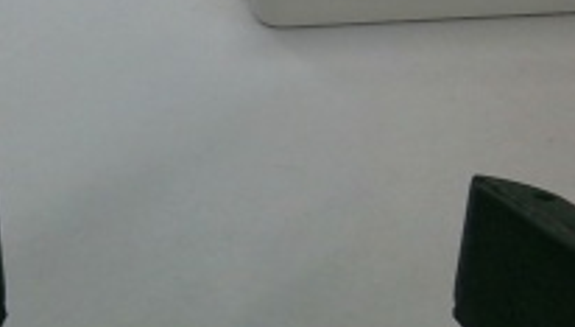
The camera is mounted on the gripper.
Comparing the spot at [381, 29] with the spot at [171, 275], the object at greater depth is the spot at [381, 29].
Between the spot at [260, 241] and the spot at [115, 43], the one that comes first in depth is the spot at [260, 241].
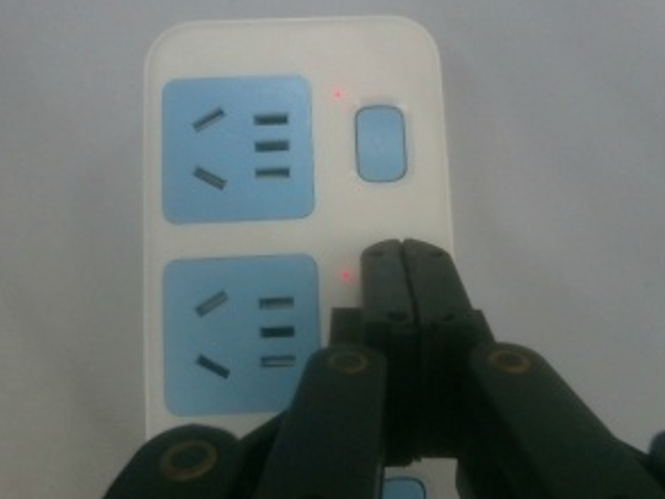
Comparing the spot at [429, 295] with the spot at [203, 349], the object at greater depth is the spot at [203, 349].
Between the spot at [228, 322] and the spot at [58, 144], the one that comes first in depth is the spot at [228, 322].
